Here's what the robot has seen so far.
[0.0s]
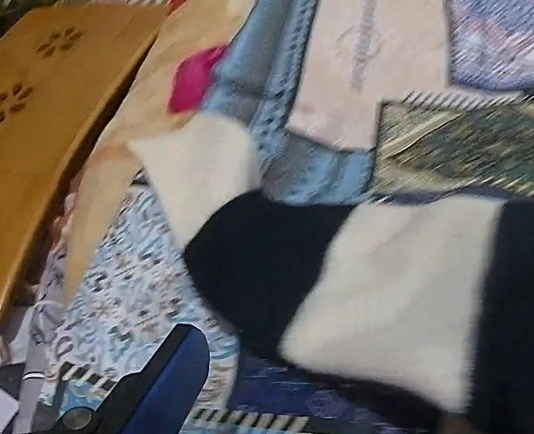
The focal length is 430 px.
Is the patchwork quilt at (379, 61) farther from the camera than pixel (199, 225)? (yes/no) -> yes
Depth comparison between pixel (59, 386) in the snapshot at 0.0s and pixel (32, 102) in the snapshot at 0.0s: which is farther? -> pixel (32, 102) in the snapshot at 0.0s
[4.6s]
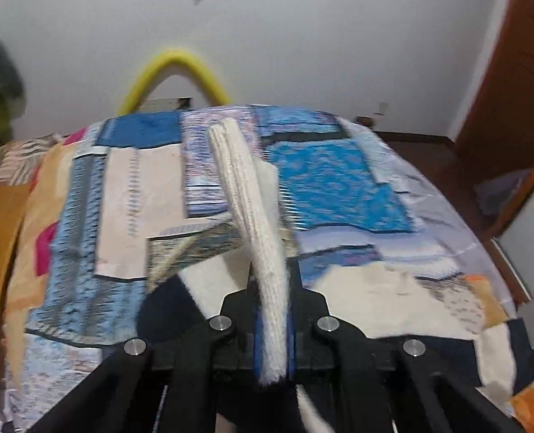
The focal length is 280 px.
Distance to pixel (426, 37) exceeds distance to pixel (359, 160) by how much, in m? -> about 0.674 meters
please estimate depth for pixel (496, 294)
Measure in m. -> about 0.449 meters
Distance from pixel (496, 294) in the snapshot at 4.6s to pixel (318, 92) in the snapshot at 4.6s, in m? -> about 1.354 meters
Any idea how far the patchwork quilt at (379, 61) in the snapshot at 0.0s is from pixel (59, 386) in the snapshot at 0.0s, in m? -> about 0.443 meters
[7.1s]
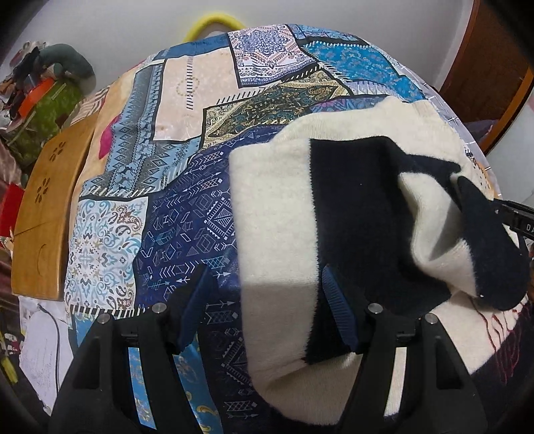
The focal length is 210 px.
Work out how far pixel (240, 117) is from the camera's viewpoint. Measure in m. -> about 0.302 meters
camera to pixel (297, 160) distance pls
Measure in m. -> about 0.143 meters
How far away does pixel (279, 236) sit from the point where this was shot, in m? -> about 0.126 meters
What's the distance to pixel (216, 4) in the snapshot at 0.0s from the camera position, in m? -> about 0.508 meters
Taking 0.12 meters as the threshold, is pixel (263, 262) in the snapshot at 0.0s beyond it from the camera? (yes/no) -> yes
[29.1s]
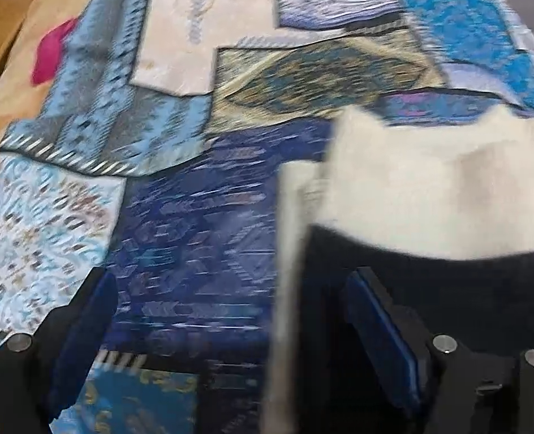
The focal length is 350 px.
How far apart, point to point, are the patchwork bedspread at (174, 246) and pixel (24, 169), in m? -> about 0.145 meters
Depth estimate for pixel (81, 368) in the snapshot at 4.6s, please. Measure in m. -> about 0.253 meters
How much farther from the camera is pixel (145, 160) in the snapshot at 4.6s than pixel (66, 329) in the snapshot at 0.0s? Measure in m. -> 0.280 meters
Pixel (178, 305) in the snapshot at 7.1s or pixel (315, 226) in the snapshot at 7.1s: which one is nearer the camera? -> pixel (178, 305) in the snapshot at 7.1s
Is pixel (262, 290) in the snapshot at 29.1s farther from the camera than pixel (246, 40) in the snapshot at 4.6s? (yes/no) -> no
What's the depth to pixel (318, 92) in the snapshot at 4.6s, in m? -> about 1.445 meters
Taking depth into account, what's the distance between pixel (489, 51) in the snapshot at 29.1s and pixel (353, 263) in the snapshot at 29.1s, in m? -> about 0.460 meters
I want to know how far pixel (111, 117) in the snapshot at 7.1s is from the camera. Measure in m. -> about 0.307 meters
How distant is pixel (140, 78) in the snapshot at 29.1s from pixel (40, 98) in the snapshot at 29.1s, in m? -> about 0.113 meters
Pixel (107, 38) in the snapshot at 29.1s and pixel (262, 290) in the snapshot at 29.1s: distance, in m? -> about 0.328 meters
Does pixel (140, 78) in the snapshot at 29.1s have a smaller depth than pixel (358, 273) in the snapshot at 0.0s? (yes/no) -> no
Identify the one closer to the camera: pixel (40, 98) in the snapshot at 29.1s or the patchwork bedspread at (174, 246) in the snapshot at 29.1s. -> the patchwork bedspread at (174, 246) in the snapshot at 29.1s
